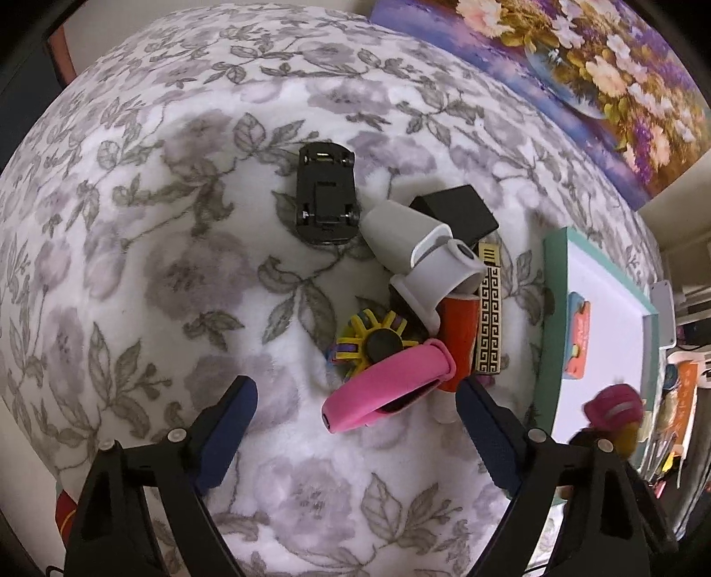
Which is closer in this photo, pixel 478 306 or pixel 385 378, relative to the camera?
pixel 385 378

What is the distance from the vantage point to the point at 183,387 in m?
0.127

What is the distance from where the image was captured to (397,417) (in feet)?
0.484

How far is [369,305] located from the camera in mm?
157

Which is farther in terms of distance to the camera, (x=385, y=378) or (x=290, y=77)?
(x=290, y=77)

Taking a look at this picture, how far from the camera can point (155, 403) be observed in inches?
4.77

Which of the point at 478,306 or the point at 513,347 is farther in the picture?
the point at 513,347

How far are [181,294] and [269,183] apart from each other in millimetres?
90

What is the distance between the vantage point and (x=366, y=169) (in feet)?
0.576

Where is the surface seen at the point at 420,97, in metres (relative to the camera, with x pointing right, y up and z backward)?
(0.062, 0.196, -0.198)

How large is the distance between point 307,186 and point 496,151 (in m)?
0.198

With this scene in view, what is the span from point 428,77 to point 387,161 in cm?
17.0

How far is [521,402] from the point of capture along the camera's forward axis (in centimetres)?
16.6

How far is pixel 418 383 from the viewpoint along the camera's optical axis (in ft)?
0.336

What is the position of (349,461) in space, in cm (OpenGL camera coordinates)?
(-0.2, -8.9, -13.7)

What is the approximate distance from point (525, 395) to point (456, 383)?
0.086 metres

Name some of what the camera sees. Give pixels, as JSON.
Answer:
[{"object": "pink band", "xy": [381, 391]}]

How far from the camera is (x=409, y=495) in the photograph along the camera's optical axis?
139 millimetres
